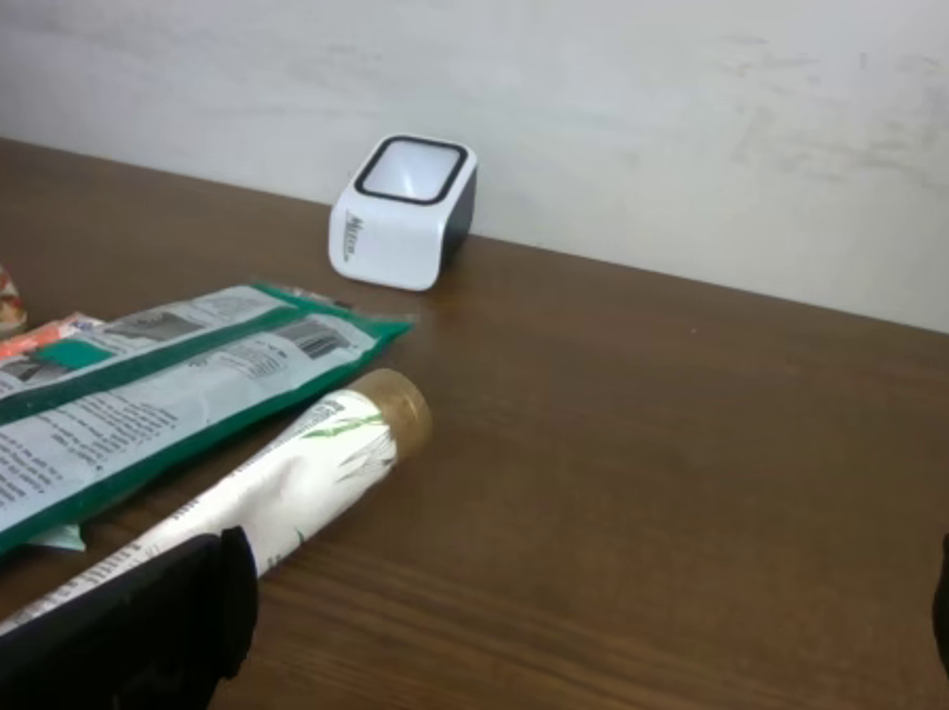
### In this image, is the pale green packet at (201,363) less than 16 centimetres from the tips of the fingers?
no

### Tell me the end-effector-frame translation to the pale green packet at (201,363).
18.2 centimetres to the left / 7.9 centimetres down / 21.7 centimetres forward

